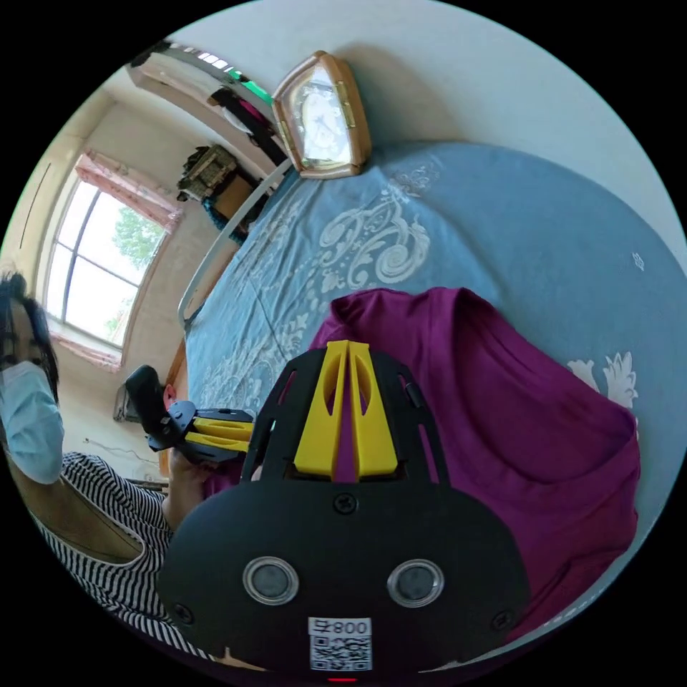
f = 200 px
**Question:** Nearer to camera: the surface at (170, 382), or the surface at (456, 389)? Use a full sentence.
**Answer:** The surface at (170, 382) and the surface at (456, 389) differ in depth, and the closer of them is the surface at (456, 389).

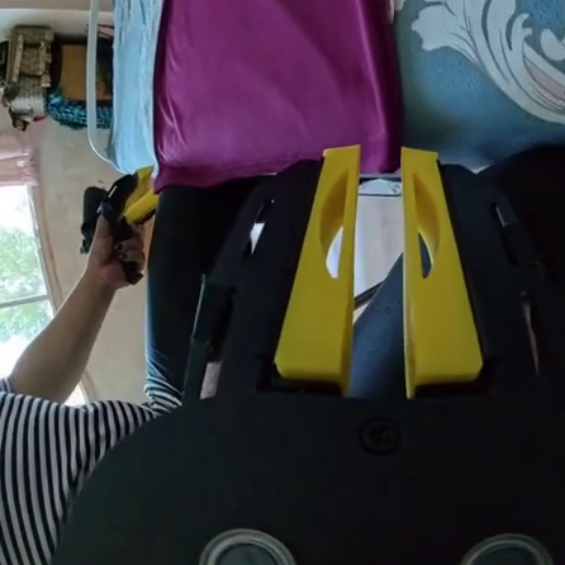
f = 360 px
**Question:** Nearer to camera: the surface at (302, 109), or the surface at (399, 5)? Use a full sentence.
**Answer:** The surface at (302, 109) and the surface at (399, 5) differ in depth, and the closer of them is the surface at (399, 5).

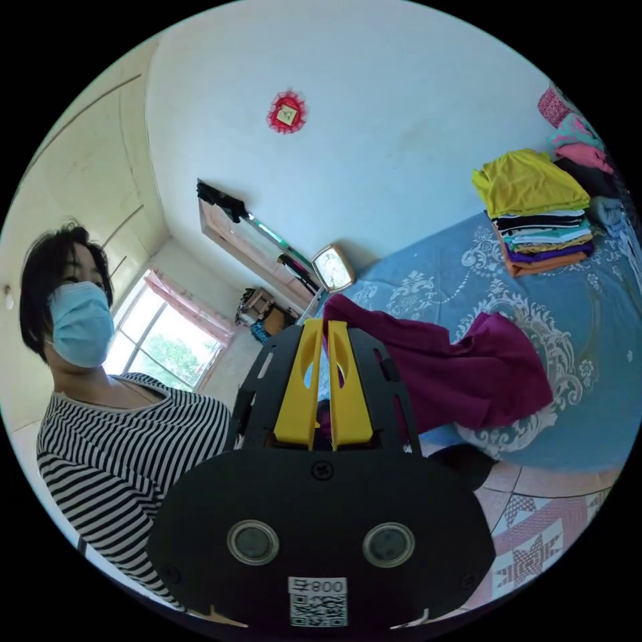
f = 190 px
**Question:** Nearer to camera: the surface at (260, 188), or the surface at (231, 196)? Use a full sentence.
**Answer:** The surface at (260, 188) and the surface at (231, 196) differ in depth, and the closer of them is the surface at (260, 188).

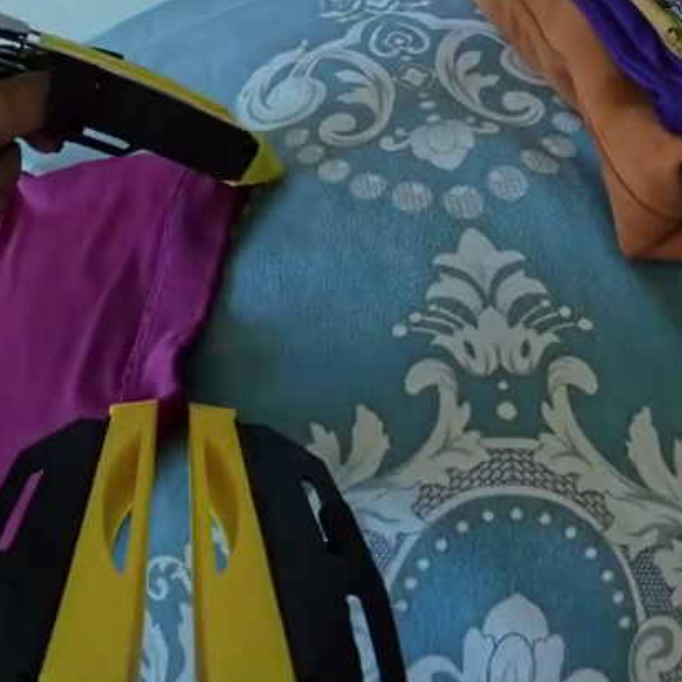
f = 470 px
**Question:** Nearer to camera: the surface at (540, 487), or the surface at (240, 237)? Use a full sentence.
**Answer:** The surface at (540, 487) and the surface at (240, 237) differ in depth, and the closer of them is the surface at (540, 487).

